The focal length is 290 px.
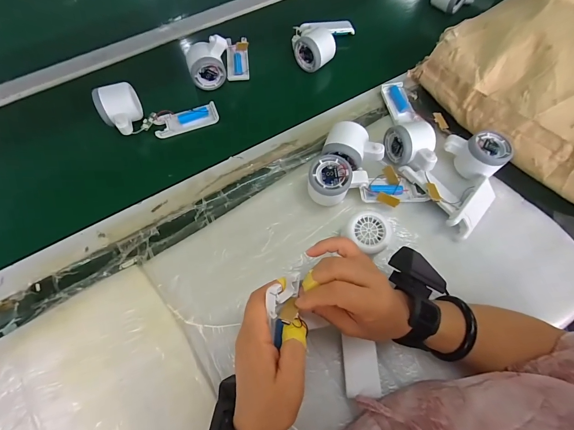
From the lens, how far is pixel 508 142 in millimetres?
410

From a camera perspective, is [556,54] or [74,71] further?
[74,71]

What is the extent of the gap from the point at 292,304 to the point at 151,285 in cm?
20.7

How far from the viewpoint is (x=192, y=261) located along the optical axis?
0.387m

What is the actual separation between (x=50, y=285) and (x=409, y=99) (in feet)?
2.022

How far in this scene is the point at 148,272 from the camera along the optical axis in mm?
378

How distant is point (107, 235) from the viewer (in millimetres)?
406

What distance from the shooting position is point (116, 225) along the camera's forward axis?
0.411 metres

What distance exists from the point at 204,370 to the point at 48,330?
0.639ft

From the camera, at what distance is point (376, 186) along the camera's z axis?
16.38 inches

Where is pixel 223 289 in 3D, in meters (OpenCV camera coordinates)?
(-0.084, 0.099, 0.375)

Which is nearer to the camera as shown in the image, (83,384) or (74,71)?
(83,384)

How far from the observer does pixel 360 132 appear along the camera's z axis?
414 mm

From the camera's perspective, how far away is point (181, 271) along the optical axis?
0.381m

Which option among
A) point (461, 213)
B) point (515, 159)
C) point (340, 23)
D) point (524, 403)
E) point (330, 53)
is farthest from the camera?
point (340, 23)

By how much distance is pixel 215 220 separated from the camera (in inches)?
16.22

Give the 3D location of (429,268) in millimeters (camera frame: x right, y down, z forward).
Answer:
(163, 61, 327)

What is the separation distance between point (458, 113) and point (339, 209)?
0.264m

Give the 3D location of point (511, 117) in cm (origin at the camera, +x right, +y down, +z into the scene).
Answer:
(32.8, -14.3, 42.1)

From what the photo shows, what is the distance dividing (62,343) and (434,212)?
50.5 cm

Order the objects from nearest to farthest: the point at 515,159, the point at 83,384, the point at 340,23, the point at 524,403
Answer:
1. the point at 524,403
2. the point at 83,384
3. the point at 515,159
4. the point at 340,23

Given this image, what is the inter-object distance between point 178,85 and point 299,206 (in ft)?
1.404

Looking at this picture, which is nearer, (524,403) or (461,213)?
(524,403)
